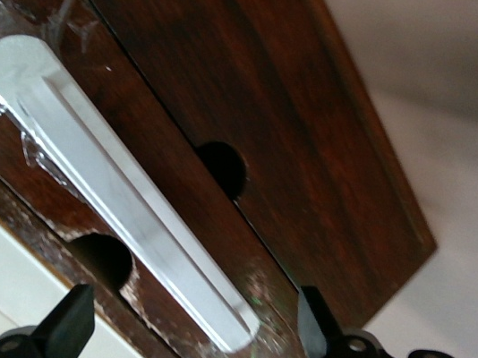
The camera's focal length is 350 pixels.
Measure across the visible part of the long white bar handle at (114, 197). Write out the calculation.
Physical size: about 3.1 cm
Opposite edges: (98, 213), (144, 172)
Apparent size = sqrt((144 - 98)^2 + (213 - 172)^2) = 62 px
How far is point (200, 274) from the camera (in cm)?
17.9
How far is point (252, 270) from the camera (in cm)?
22.2
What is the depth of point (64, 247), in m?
0.178
